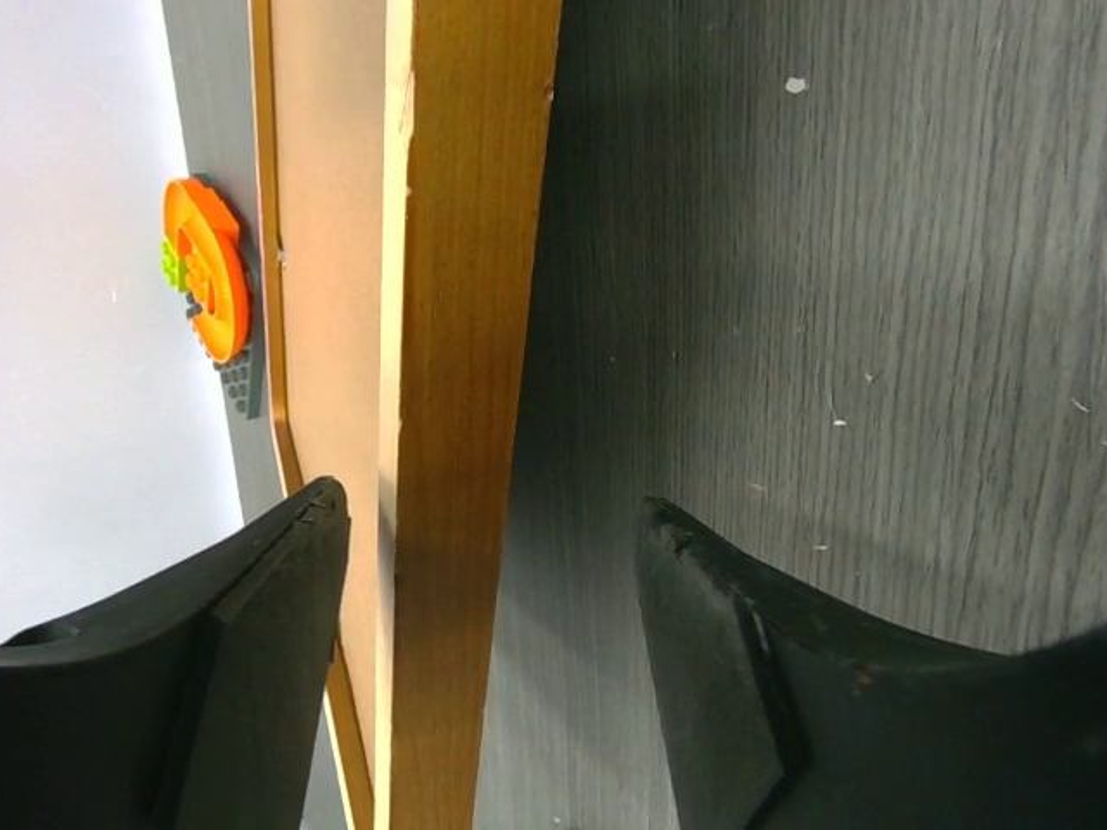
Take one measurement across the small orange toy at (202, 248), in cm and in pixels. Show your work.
Physical span ≈ 12.0 cm
Endpoints: (193, 179), (217, 361)
Span in pixels = √((217 − 193)² + (361 − 179)²) = 184 px
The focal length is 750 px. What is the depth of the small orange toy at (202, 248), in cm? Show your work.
Distance = focal length × physical span / span in pixels = 750 × 12.0 / 184 = 48.9 cm
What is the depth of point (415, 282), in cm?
11.0
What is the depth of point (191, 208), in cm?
48.6
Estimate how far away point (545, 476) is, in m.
0.285
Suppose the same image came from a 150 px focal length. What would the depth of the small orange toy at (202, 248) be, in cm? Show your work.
Distance = focal length × physical span / span in pixels = 150 × 12.0 / 184 = 9.8 cm
